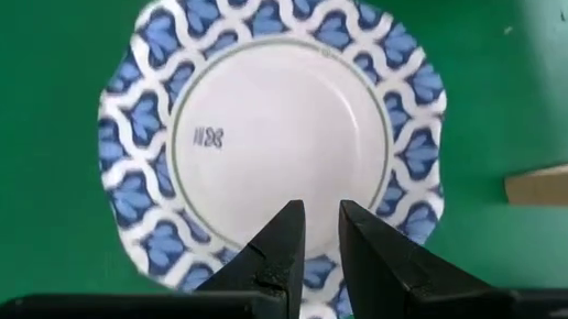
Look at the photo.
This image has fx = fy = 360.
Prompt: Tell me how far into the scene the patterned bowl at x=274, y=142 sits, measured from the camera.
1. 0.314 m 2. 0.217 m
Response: 2

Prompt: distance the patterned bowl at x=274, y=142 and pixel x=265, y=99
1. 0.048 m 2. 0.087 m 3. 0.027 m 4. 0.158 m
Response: 3

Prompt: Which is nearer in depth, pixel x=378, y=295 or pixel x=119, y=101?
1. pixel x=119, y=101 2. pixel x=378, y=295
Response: 2

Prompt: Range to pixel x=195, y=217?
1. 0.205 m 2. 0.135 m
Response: 1

